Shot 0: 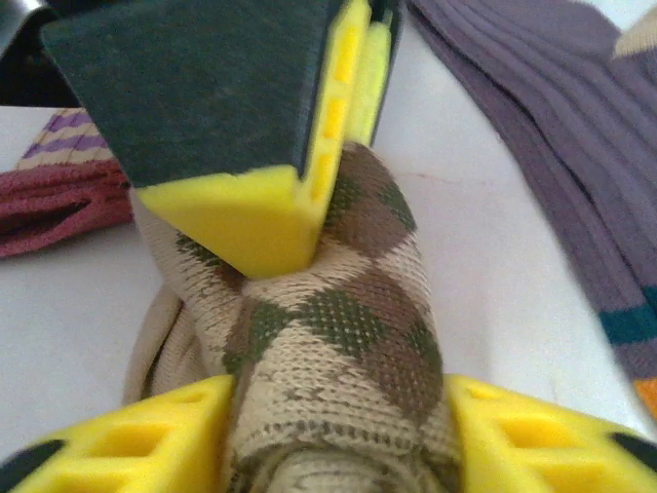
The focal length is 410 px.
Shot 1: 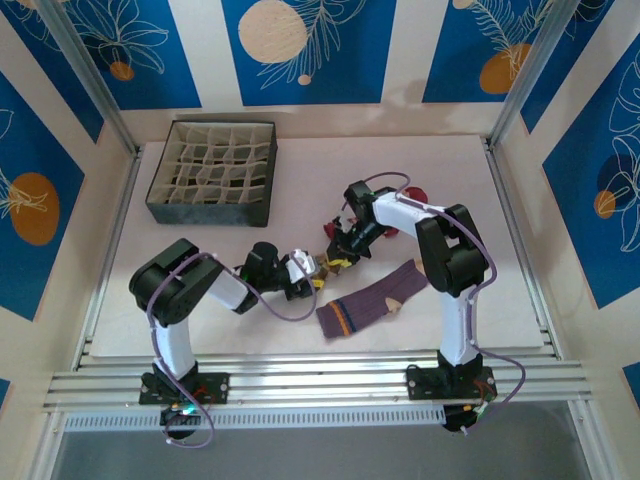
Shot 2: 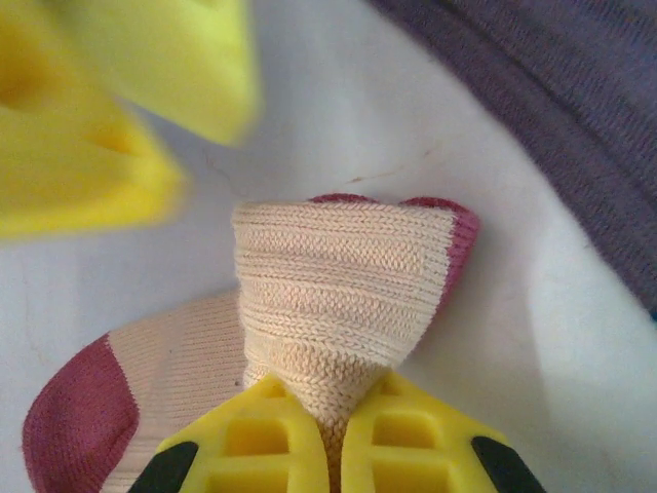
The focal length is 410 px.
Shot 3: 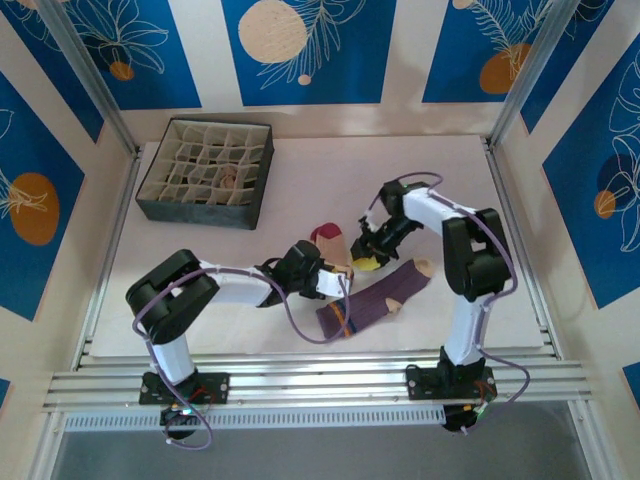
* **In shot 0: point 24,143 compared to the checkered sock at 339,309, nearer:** the checkered sock at 339,309
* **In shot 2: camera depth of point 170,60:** 8.4 cm
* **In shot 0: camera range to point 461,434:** 7.2 cm
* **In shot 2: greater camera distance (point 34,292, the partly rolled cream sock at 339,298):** point 34,292
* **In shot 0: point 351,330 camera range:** 7.0 cm
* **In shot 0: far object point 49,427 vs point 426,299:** point 49,427
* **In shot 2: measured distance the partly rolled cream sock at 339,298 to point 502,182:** 5.2 cm
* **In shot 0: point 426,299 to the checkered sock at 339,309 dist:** 2.2 cm
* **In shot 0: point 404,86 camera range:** 19.2 cm
